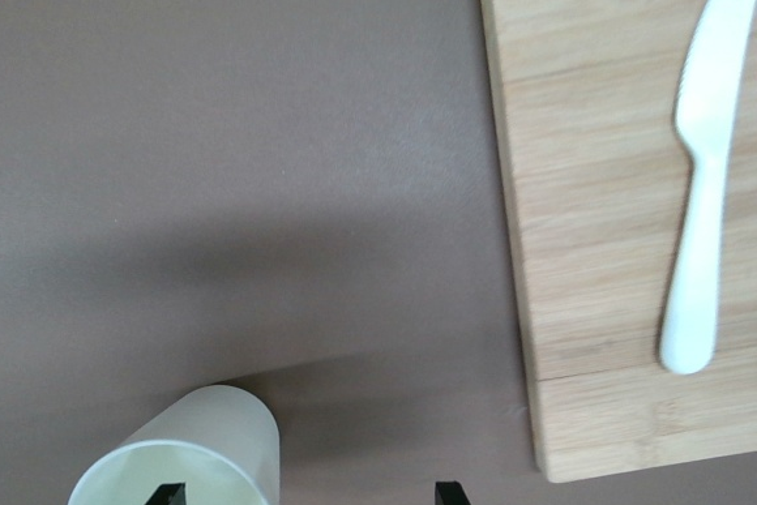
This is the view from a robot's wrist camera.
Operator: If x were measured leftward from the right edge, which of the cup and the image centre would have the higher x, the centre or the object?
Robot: the object
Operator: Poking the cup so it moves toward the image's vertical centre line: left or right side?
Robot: left
